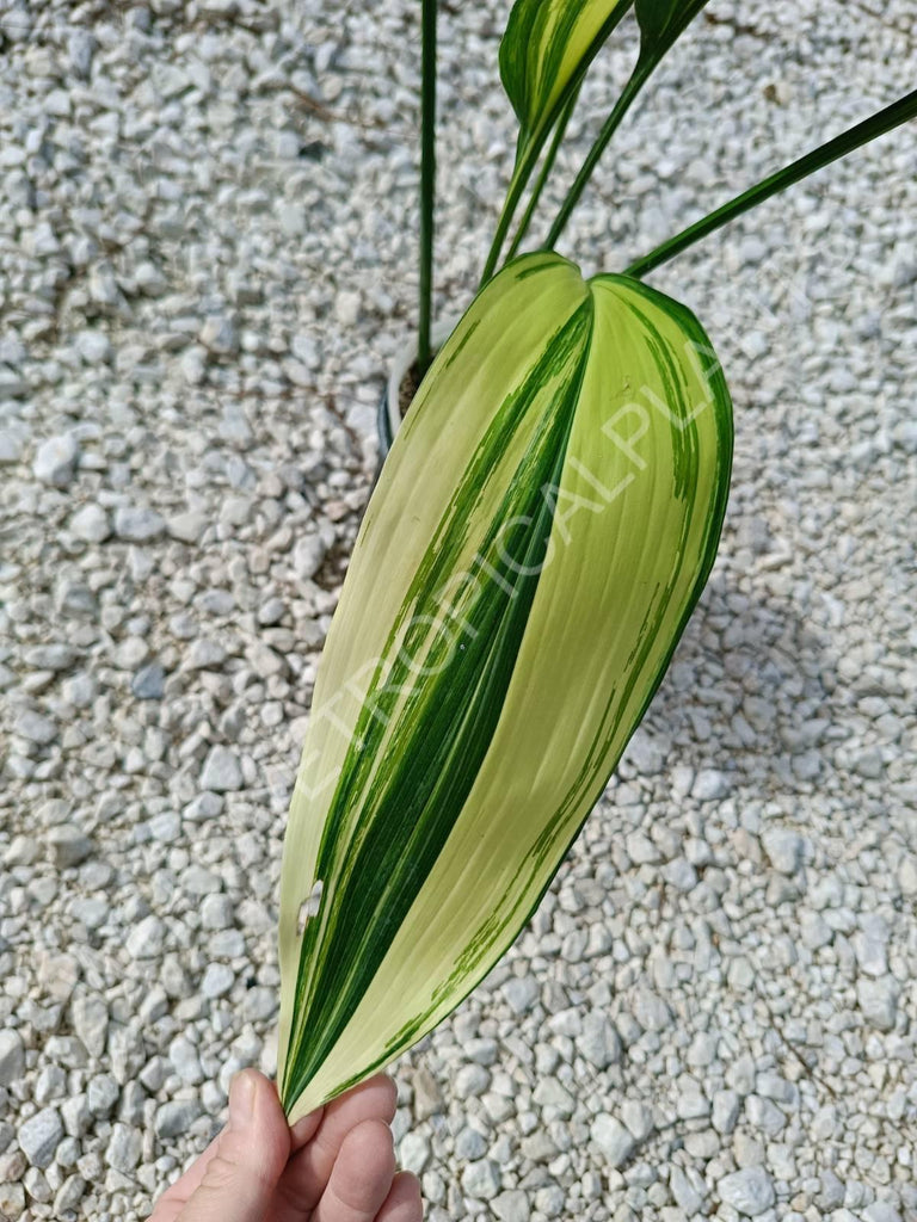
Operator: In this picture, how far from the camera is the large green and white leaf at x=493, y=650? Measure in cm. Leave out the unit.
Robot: 55.6
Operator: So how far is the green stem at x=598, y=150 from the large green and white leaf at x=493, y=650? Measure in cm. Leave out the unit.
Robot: 27.2
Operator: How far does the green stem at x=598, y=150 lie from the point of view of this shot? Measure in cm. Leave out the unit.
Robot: 72.0
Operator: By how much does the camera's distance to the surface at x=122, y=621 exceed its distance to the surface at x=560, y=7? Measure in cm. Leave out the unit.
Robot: 17.5
